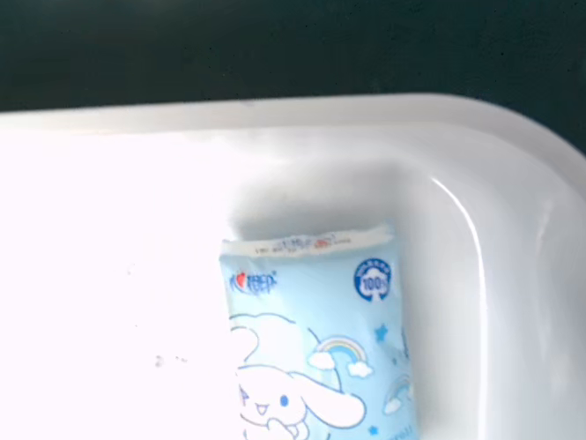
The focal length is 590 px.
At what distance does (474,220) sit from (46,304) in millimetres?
145

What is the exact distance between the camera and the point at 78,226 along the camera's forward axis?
0.20 meters

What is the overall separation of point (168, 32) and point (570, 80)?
12.8cm

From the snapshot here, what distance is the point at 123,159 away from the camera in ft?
0.64

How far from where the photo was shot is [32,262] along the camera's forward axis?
7.78 inches

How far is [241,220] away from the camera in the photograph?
201 millimetres

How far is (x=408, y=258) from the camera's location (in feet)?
0.68

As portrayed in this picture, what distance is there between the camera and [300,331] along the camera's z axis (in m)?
0.18

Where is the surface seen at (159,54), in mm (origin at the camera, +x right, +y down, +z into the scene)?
(-46, -53, 196)

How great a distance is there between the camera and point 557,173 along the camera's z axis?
150 millimetres

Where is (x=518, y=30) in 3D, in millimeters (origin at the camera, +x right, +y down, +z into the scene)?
(68, -57, 205)

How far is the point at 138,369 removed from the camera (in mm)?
207

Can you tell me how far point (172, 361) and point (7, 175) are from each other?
0.08 metres

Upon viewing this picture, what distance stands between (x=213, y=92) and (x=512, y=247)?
0.10 m

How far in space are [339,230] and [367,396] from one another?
49mm

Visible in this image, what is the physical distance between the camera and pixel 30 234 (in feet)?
0.64

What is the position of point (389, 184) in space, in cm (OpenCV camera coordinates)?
(2.9, -1.2, 20.4)

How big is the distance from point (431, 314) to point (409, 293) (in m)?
0.01
